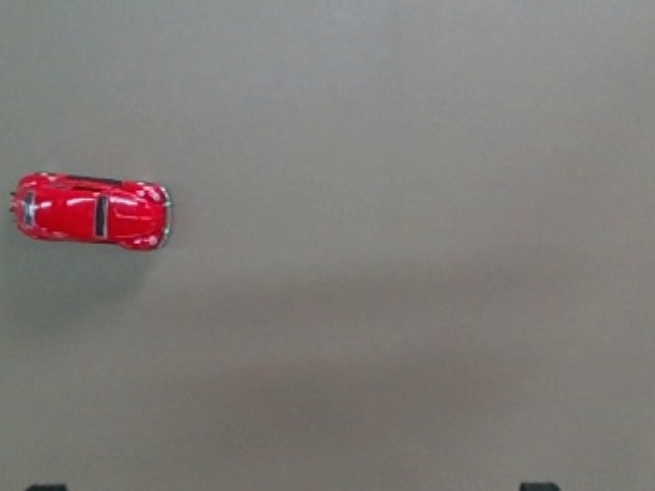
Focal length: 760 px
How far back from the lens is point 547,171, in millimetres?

544 millimetres, roughly.

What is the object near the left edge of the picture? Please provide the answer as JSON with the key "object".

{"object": "toy car"}

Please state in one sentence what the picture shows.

The picture shows a red toy car viewed from above on an otherwise bare grey surface.

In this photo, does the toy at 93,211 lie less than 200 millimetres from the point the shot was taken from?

No.

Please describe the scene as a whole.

A small red toy car lies on the left side of a plain grey surface, seen from above. The rest of the surface is empty apart from some soft shadows. Two dark tips, probably belonging to the gripper, are visible at the bottom edge.

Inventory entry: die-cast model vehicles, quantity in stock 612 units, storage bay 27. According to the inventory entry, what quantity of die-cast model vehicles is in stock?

612 units

